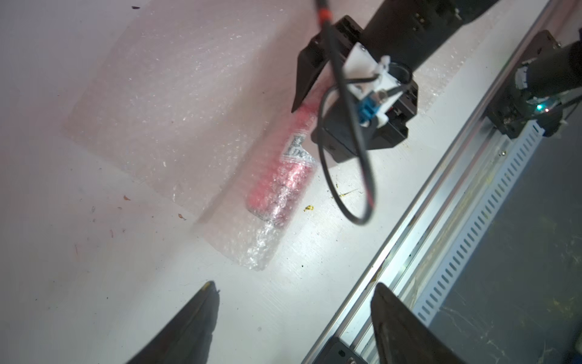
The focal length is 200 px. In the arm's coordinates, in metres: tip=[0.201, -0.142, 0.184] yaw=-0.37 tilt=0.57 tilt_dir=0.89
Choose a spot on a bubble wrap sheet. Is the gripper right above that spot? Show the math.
Bubble wrap sheet: pixel (191, 89)
Going straight down, the gripper lands at: (266, 230)
Gap right in the image: about -0.094 m
Gap up in the image: about 0.166 m
Image right, in the arm's axes = (cos(yaw), sin(yaw)) = (cos(-0.37), sin(-0.37)) = (0.932, -0.362)
Image up, in the arm's axes = (-sin(yaw), cos(yaw)) = (0.362, 0.932)
Move = gap right * image right + gap up * image up = -0.094 * (0.932, -0.362) + 0.166 * (0.362, 0.932) = (-0.028, 0.189) m
New position = tip + move = (0.201, -0.142) + (-0.028, 0.189) = (0.173, 0.047) m
Distance to move = sqrt((-0.028)^2 + 0.189^2) = 0.191 m
Lined up (within 0.02 m)? 0.191 >= 0.02, so no
